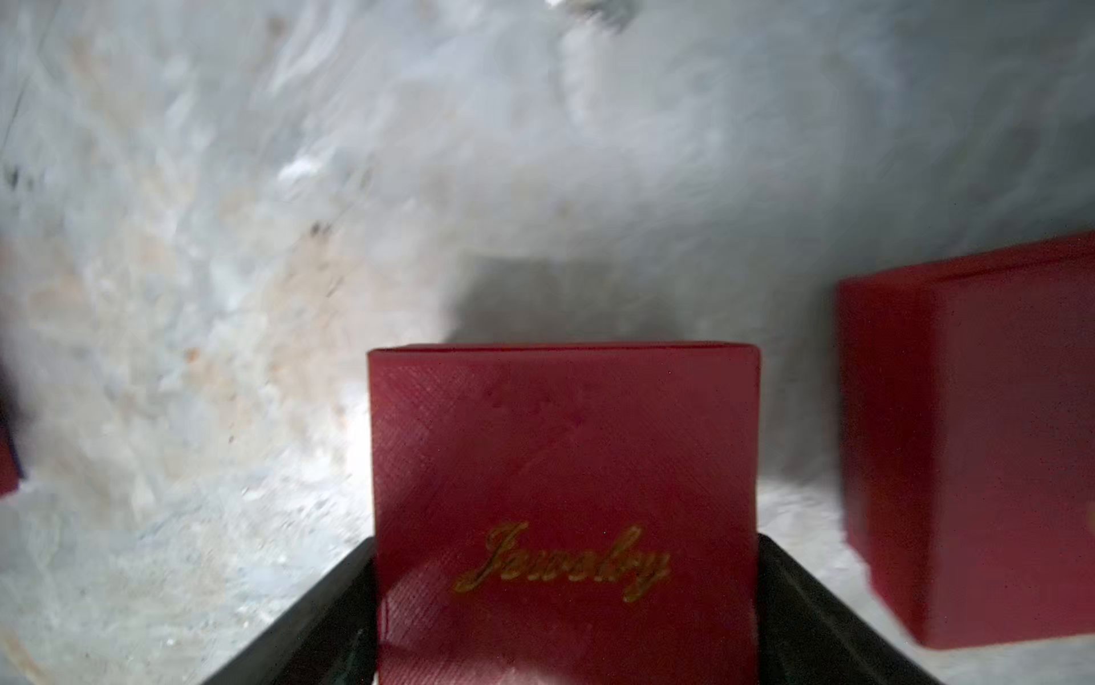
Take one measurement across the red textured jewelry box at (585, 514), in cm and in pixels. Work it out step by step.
True span ≈ 7.5 cm
Edges: (376, 514), (755, 514)
Apparent span = 755 - 376 = 379 px
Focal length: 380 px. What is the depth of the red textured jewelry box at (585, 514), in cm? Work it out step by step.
Depth = focal length * true span / apparent span = 380 * 7.5 / 379 = 7.5 cm
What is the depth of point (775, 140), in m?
0.102
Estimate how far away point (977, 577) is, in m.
0.085
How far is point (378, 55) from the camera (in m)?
0.101
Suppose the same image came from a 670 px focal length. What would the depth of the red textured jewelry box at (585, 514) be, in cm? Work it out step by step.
Depth = focal length * true span / apparent span = 670 * 7.5 / 379 = 13.3 cm
